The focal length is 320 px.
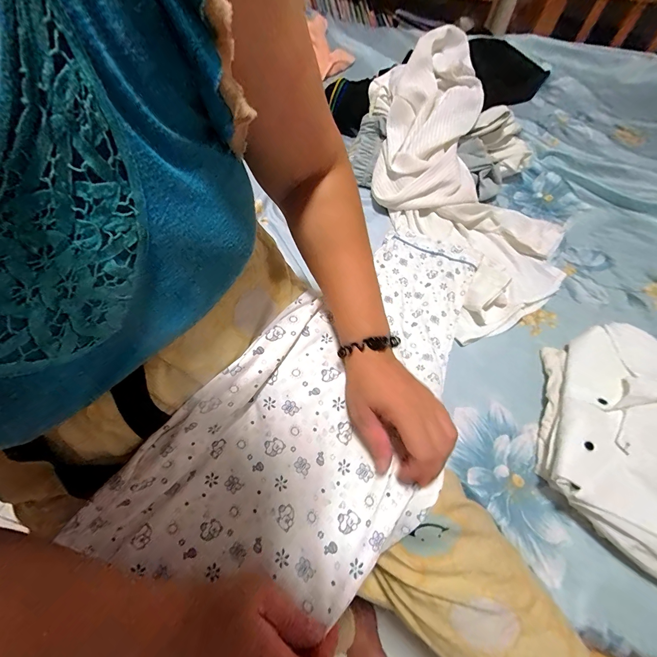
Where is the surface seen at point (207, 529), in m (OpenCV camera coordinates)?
(-0.117, 0.194, 0.308)

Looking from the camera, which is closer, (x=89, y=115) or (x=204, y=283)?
(x=89, y=115)

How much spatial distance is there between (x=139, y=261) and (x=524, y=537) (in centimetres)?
52.5

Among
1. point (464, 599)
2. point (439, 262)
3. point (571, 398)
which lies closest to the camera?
point (464, 599)

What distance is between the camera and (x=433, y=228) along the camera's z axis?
2.139 feet

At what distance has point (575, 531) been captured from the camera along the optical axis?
1.367 feet

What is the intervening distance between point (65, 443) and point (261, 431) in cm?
16.3

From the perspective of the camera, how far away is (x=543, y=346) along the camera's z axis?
543mm

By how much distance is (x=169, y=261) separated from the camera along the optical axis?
0.224m

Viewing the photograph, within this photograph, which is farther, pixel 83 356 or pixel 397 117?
pixel 397 117

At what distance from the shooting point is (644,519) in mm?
375

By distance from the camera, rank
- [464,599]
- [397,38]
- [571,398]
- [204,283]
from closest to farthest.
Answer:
[204,283] < [464,599] < [571,398] < [397,38]

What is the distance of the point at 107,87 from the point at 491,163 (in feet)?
2.314

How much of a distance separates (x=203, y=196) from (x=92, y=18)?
3.60 inches

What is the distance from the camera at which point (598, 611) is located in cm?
37.7

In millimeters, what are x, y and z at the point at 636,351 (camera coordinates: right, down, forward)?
(473, 35, 490)

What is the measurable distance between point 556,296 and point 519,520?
0.396m

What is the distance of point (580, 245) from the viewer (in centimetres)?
65.7

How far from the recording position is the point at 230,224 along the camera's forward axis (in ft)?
0.794

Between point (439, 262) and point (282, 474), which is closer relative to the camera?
point (282, 474)

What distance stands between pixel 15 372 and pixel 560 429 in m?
0.548

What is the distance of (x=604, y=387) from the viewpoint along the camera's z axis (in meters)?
0.451

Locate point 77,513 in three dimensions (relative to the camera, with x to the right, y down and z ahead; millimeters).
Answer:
(-231, 170, 294)
